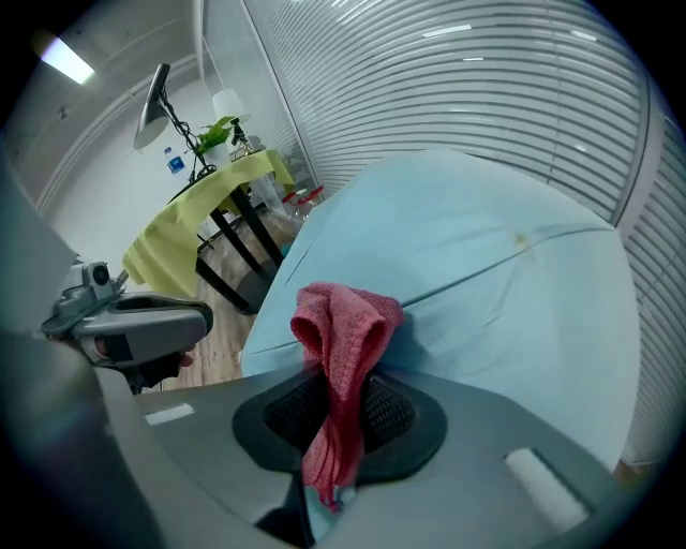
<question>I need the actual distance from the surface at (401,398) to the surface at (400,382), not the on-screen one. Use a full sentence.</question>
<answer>A string stretched from the surface at (401,398) to the surface at (400,382) would measure 1.1 centimeters.</answer>
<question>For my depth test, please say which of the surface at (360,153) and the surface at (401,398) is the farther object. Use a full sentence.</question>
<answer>Between the surface at (360,153) and the surface at (401,398), the greater distance from the camera belongs to the surface at (360,153).</answer>
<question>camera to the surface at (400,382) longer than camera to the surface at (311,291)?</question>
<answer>no</answer>
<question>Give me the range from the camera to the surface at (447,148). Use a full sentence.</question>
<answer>From where the picture was taken, the surface at (447,148) is about 30.4 centimeters away.</answer>
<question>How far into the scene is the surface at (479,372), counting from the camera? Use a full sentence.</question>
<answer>The camera's distance to the surface at (479,372) comes out to 6.6 centimeters.</answer>
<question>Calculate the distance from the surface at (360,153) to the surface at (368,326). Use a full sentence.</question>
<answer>In the real scene, the surface at (360,153) and the surface at (368,326) are separated by 67.3 centimeters, point to point.</answer>
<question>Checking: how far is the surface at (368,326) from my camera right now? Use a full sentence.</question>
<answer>Measured from the camera, the surface at (368,326) is 7.7 centimeters away.</answer>
